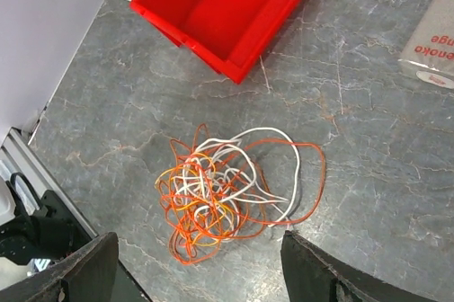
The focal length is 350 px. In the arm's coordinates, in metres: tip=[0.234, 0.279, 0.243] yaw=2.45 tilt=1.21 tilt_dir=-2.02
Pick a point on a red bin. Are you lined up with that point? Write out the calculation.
Red bin: at (226, 22)
Where the gripper would land if lowered vertically: (328, 265)
Gap right in the image ≈ -0.095 m
Gap up in the image ≈ 0.316 m
Image right, in the arm's axes = (cos(yaw), sin(yaw)) = (cos(2.45), sin(2.45)) = (-0.770, 0.638)
Image up, in the arm's axes = (-sin(yaw), cos(yaw)) = (-0.638, -0.770)
Move = gap right × image right + gap up × image up = -0.095 × (-0.770, 0.638) + 0.316 × (-0.638, -0.770) = (-0.128, -0.304) m
Target = tip + move = (0.234, 0.279) + (-0.128, -0.304) = (0.106, -0.025) m
Length of the move = √((-0.128)² + (-0.304)²) = 0.330 m
Lined up (within 0.02 m)? 0.330 ≥ 0.02, so no
